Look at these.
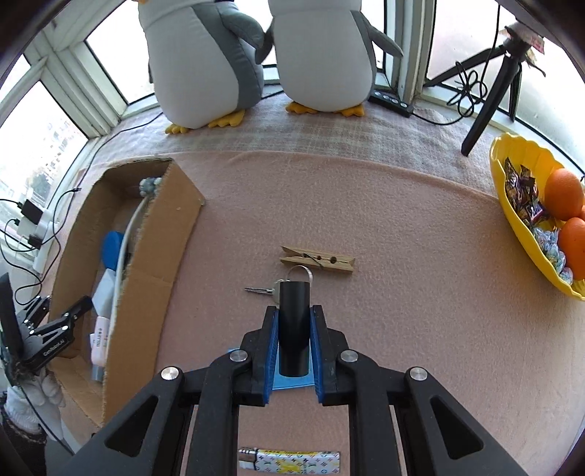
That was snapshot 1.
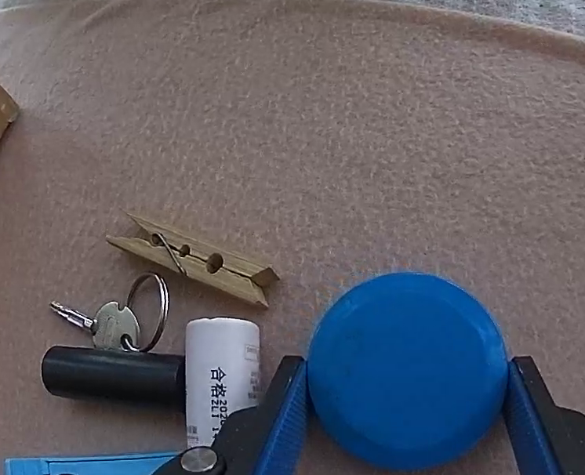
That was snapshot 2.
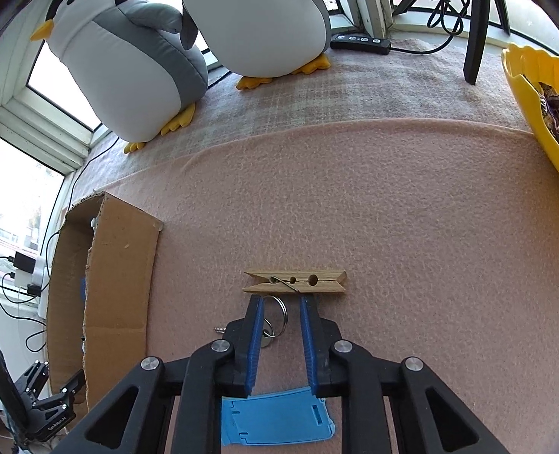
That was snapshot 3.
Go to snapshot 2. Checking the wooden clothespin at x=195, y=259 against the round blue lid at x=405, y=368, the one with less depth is the round blue lid.
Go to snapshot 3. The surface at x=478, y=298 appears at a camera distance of 87 millimeters.
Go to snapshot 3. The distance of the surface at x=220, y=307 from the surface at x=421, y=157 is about 166 millimeters.
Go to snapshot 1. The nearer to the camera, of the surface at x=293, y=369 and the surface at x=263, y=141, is the surface at x=293, y=369.
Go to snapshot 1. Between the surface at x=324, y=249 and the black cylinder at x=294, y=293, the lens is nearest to the black cylinder at x=294, y=293.
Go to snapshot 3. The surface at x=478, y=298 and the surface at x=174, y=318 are 204 millimeters apart.
